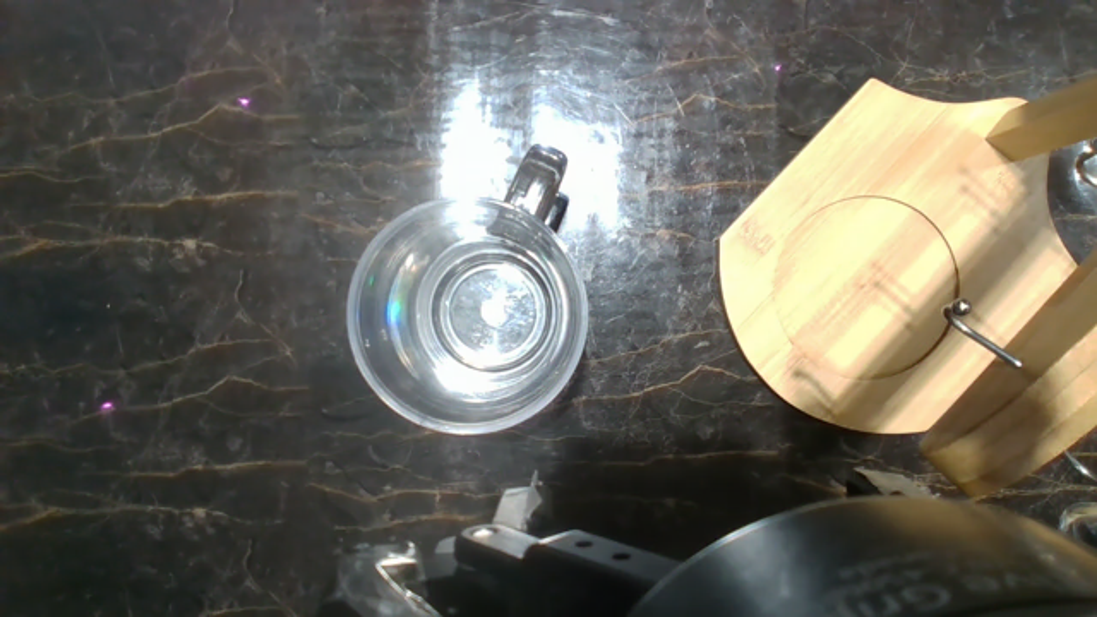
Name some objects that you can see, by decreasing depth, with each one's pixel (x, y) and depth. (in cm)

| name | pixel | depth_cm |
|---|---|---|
| clear glass mug | [465, 316] | 42.1 |
| wooden mug rack | [909, 269] | 41.3 |

